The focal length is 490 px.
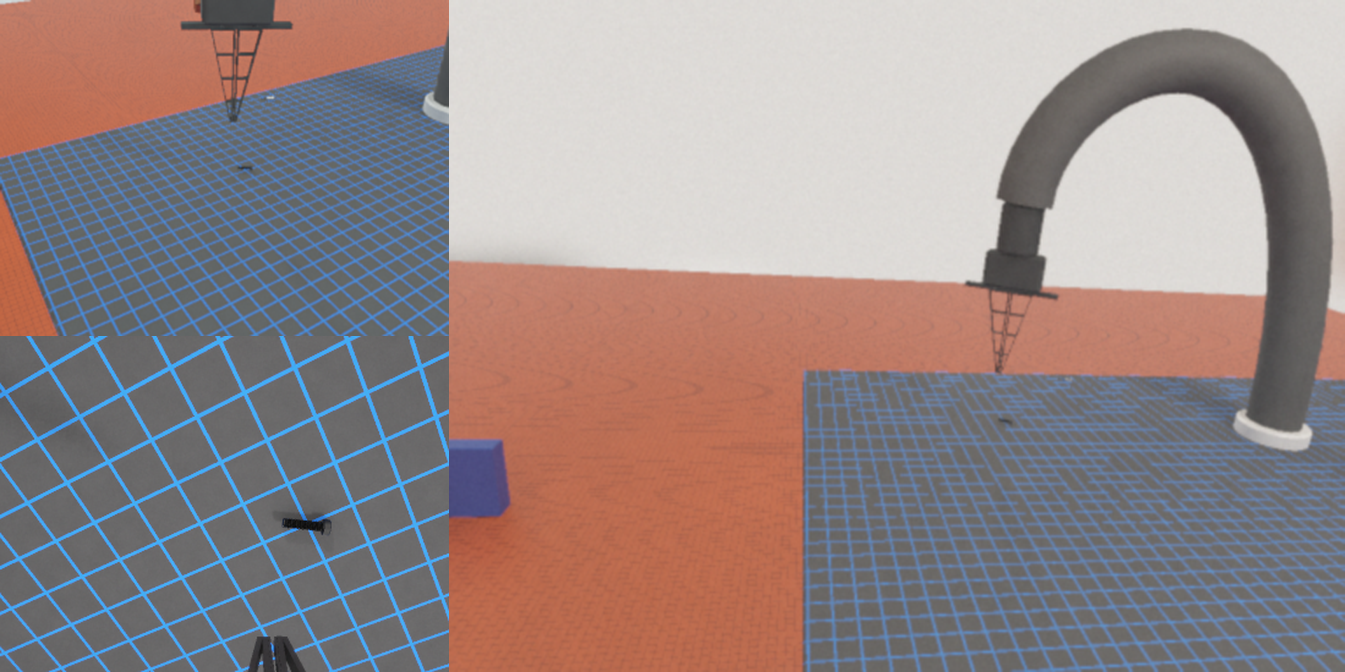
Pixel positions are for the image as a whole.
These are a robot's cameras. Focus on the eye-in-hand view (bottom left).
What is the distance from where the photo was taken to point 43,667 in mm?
223

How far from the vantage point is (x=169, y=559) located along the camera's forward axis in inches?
7.81

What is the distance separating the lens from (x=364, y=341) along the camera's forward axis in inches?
6.44

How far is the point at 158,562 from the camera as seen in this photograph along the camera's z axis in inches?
7.84

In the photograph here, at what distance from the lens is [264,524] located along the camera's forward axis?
191 mm

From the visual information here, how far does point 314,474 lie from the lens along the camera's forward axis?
182mm

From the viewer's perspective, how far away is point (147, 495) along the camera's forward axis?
7.38 inches

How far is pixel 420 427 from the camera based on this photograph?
17.4 centimetres

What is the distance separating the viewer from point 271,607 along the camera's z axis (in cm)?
20.7
